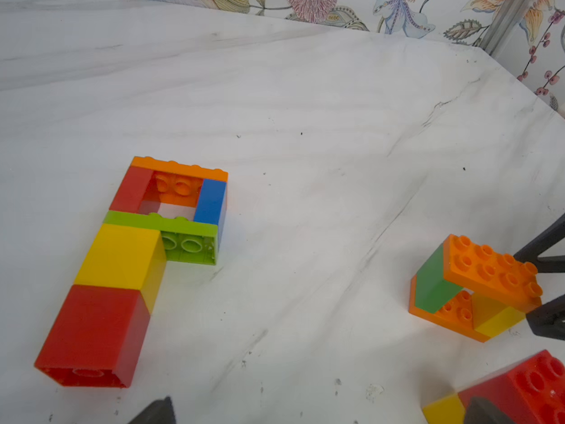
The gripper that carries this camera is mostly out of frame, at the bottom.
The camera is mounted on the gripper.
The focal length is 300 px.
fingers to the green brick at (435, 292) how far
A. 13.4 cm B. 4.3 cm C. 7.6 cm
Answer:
A.
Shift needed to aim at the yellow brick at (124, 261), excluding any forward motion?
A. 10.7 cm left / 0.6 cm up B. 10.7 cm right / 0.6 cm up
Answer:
A.
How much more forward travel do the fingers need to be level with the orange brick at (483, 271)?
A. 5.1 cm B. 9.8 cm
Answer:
B.
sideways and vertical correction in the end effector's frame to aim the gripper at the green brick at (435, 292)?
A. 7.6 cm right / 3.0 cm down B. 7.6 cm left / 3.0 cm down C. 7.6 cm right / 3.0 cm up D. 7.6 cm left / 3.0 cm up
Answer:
A.
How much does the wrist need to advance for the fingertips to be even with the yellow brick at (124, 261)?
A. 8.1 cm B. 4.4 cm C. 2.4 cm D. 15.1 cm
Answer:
A.
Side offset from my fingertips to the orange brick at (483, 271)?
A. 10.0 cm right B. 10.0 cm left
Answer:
A.
